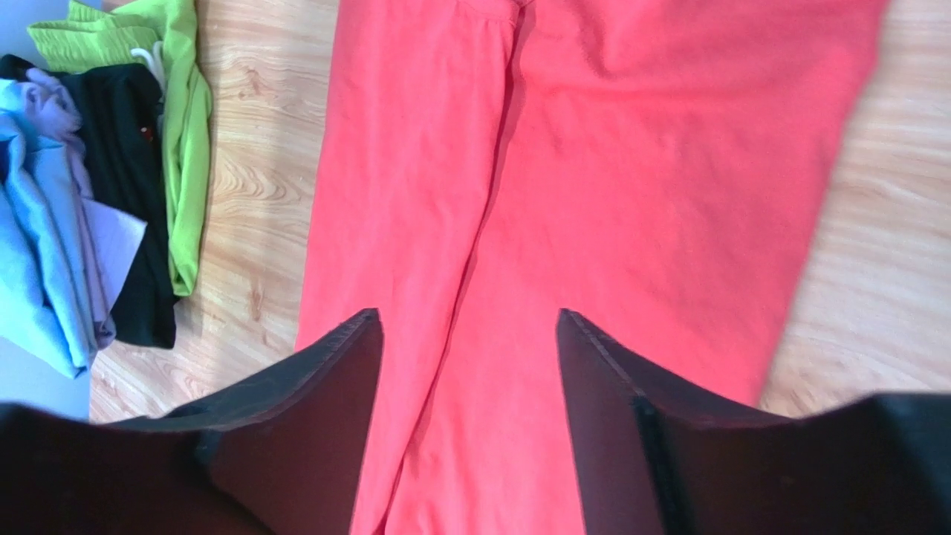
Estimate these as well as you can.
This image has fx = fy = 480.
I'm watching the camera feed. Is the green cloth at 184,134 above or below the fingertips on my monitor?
above
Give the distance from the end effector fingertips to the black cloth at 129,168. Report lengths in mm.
around 373 mm
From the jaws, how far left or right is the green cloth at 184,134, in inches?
10 in left
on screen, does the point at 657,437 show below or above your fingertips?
below
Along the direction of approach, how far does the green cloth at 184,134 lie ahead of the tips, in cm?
around 26 cm
